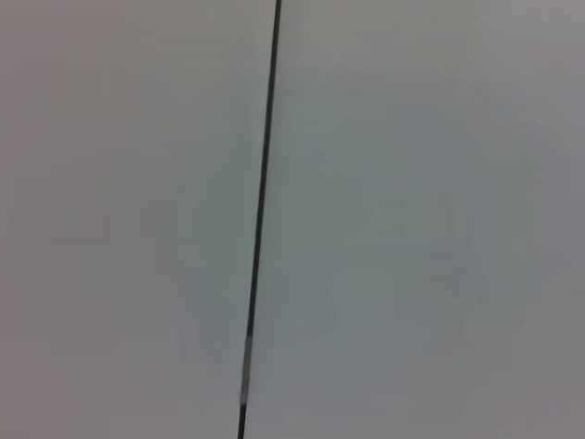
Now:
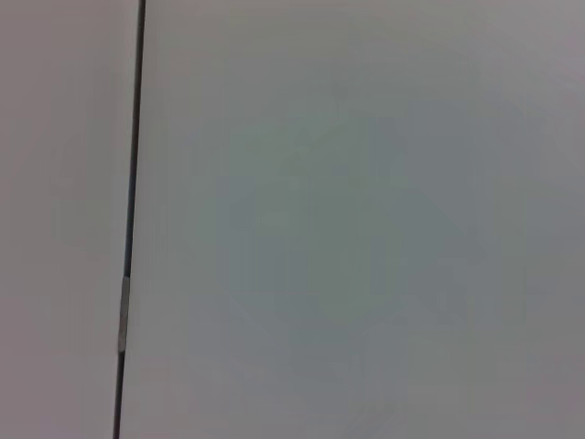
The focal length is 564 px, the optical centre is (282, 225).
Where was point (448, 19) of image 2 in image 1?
[575, 78]
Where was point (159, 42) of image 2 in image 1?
[287, 107]
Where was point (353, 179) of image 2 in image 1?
[476, 237]
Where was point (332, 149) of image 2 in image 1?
[455, 208]
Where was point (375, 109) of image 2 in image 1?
[499, 168]
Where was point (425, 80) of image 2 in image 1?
[552, 139]
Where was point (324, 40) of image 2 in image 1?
[446, 101]
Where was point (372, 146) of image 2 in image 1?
[497, 204]
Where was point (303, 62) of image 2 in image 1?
[425, 123]
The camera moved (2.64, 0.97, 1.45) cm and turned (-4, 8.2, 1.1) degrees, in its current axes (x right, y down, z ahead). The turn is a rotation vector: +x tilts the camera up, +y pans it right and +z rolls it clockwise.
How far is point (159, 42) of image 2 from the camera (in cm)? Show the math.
In image 1: (287, 107)
Lens distortion: small
Corrected for the turn = (287, 107) rotated by (4, -8.2, -1.1) degrees = (202, 65)
Shift in x = 202 - 159 = 43 px
Pixels from centre = 202 - 282 = -80 px
Depth = (focal length · move right - pixels from centre · move ahead) / shift = (564 · 2.64 - (-80) · 1.45) / 43 = (1488.96 - (-116)) / 43 = 1604.96 / 43 = 37.3 cm
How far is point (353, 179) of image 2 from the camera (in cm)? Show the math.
In image 1: (476, 237)
Lens distortion: small
Corrected for the turn = (476, 237) rotated by (4, -8.2, -1.1) degrees = (389, 195)
Shift in x = 389 - 353 = 36 px
Pixels from centre = 389 - 282 = 107 px
Depth = (focal length · move right - pixels from centre · move ahead) / shift = (564 · 2.64 - 107 · 1.45) / 36 = (1488.96 - 155.15) / 36 = 1333.81 / 36 = 37.1 cm
